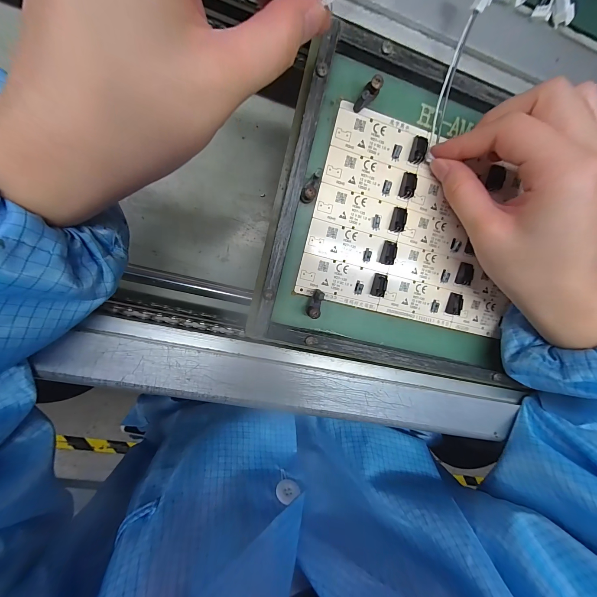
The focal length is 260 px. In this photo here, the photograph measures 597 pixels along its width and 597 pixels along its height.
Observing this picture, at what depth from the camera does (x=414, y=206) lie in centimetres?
19.3

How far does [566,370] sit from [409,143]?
0.585ft

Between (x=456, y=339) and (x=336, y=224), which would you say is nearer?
(x=336, y=224)

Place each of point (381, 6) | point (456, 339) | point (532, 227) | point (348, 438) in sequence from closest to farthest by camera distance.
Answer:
1. point (532, 227)
2. point (381, 6)
3. point (456, 339)
4. point (348, 438)

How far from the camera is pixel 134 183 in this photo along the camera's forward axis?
0.10 meters

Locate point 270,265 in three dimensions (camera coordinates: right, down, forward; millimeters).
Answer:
(-19, -22, 175)

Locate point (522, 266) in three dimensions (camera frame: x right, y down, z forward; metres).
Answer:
(0.132, -0.019, 0.155)

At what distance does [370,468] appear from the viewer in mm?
230

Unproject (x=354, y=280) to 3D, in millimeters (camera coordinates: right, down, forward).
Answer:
(42, -14, 196)

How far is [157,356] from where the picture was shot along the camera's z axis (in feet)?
0.56

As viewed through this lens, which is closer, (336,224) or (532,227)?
(532,227)

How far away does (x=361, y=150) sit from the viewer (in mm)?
181

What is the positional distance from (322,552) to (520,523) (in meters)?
0.14

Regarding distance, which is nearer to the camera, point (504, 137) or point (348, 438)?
point (504, 137)

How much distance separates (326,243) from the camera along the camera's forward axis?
0.19 metres

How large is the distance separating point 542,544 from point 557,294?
16.7 cm

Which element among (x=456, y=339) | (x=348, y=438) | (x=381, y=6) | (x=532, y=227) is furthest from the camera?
(x=348, y=438)

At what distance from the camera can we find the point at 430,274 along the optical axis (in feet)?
0.67

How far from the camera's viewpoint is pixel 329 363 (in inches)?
7.79

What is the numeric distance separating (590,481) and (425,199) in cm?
22.4

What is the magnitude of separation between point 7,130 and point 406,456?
1.075ft

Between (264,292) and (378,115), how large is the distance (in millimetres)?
142

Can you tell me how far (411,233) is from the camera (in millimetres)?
196
